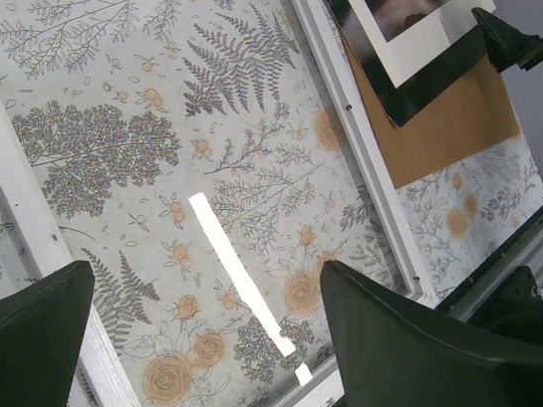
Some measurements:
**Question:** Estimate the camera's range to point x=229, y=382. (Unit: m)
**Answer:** 0.348 metres.

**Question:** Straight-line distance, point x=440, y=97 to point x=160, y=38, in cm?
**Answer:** 37.7 centimetres.

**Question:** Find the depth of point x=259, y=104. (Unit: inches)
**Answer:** 16.1 inches.

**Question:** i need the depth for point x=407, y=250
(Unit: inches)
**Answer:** 18.2 inches.

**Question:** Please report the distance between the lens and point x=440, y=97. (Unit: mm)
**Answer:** 577 millimetres.

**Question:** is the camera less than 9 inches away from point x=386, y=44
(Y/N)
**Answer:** N.

